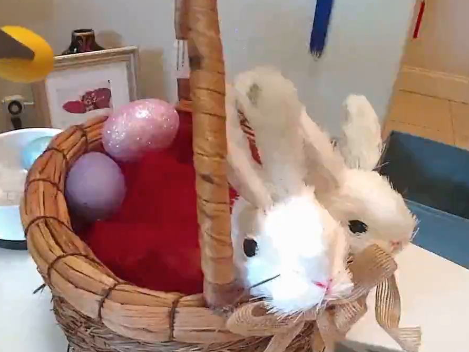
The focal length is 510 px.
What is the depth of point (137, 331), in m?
0.252
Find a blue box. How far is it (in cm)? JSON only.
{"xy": [445, 183], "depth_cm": 155.6}
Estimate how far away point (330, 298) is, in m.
0.229
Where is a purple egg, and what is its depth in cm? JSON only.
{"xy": [94, 187], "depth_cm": 33.8}
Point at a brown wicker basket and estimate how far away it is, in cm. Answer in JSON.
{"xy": [150, 343], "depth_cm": 25.8}
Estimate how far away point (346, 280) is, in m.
0.233
